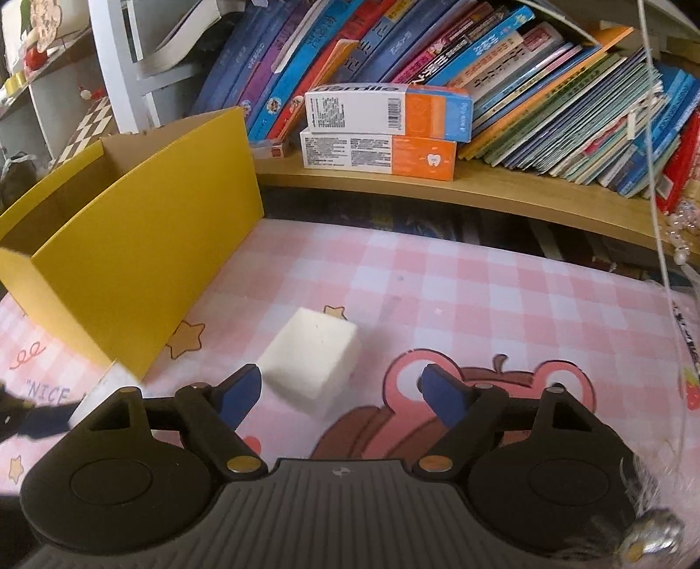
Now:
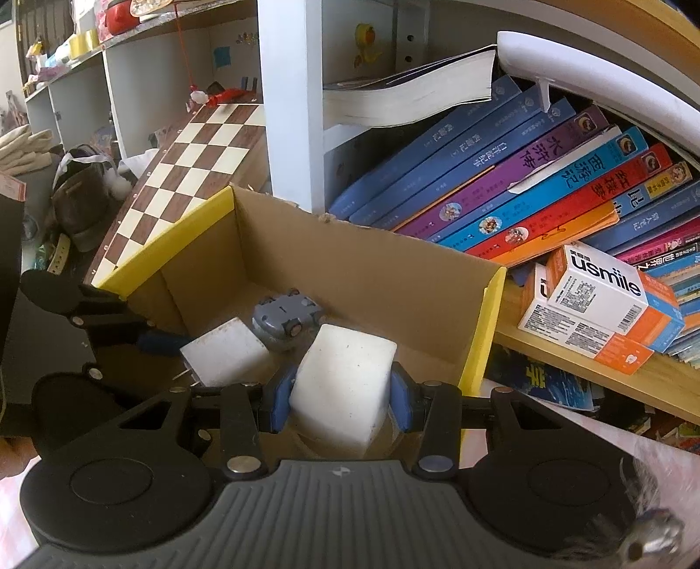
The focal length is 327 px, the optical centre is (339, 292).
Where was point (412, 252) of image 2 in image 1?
[187, 127]
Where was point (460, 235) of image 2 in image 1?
[258, 123]
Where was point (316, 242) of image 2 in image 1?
[144, 152]
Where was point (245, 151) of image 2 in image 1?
[110, 117]
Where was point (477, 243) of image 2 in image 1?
[272, 124]
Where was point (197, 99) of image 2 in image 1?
[85, 96]
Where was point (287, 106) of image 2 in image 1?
[113, 73]
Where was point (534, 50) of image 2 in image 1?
out of view
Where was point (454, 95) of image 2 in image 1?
[201, 26]
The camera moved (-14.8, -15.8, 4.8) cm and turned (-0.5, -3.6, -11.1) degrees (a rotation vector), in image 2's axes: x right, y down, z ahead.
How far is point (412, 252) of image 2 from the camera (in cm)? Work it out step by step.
Same point in image 1: (187, 127)
Lens distortion: too large to triangulate
Depth ≈ 22.2 cm
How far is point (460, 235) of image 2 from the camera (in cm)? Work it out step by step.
Same point in image 1: (258, 123)
Lens distortion: too large to triangulate
Depth ≈ 29.1 cm
